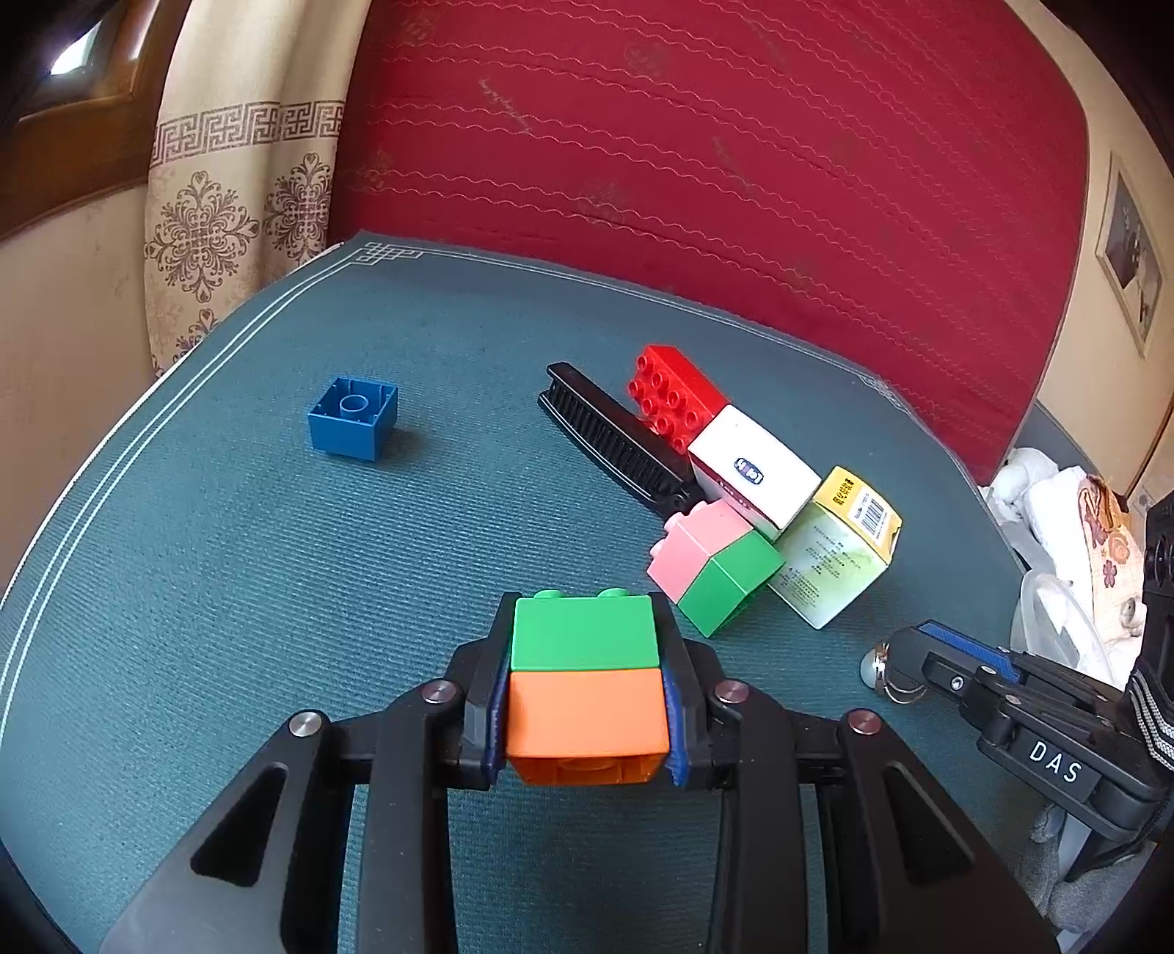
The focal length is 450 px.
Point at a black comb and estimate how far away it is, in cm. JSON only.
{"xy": [637, 459], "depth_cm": 20.1}
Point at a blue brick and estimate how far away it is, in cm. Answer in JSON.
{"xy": [352, 419], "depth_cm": 17.0}
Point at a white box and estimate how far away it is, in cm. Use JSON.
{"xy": [743, 465], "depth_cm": 15.1}
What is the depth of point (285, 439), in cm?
17.7
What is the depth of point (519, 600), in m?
0.099
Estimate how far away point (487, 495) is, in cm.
18.7
